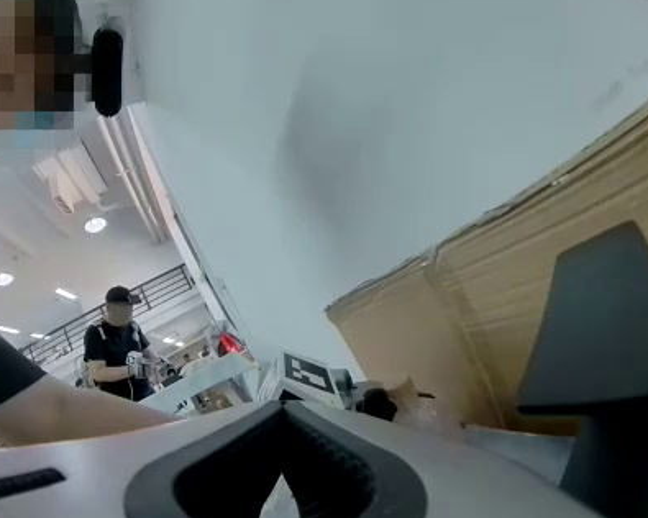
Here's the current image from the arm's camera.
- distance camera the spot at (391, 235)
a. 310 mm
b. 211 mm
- a
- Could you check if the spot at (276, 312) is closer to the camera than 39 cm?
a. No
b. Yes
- a
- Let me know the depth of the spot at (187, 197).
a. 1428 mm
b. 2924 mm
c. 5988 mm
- a
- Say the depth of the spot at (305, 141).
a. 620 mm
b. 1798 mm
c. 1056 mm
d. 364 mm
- d
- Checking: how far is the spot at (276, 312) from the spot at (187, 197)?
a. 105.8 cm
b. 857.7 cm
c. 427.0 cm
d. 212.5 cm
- a
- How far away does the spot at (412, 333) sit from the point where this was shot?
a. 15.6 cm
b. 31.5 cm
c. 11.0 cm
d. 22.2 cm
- b
